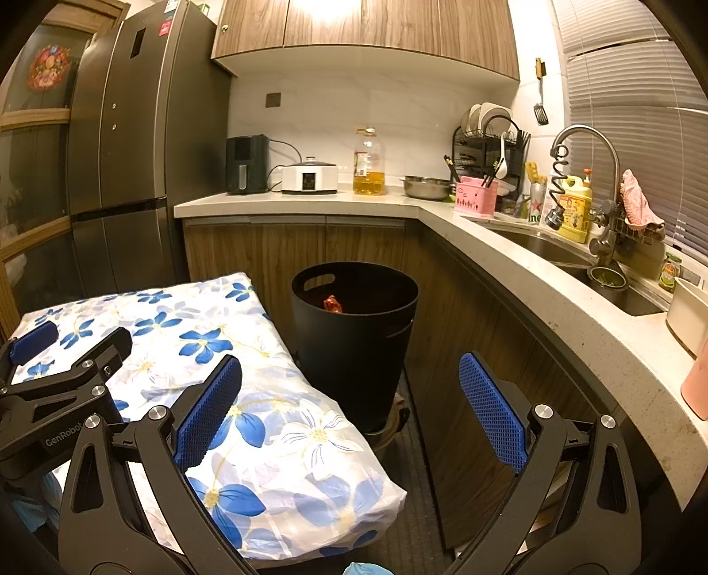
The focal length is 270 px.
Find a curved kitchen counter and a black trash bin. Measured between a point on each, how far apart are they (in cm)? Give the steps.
Curved kitchen counter: at (531, 261), depth ≈ 36.8 cm
Black trash bin: at (354, 336), depth ≈ 37.9 cm
Offset in the image plane ≈ 31.1 cm
Depth offset = 37.9 - 36.8 = 1.1 cm
Straight-line distance = √(offset in the image plane² + depth offset²) = √(31.1² + 1.1²) = 31.1 cm
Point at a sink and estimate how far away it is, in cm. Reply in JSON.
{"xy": [553, 252], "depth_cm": 69.7}
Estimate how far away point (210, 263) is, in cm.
101.8
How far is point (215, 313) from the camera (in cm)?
49.4
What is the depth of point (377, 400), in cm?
46.6
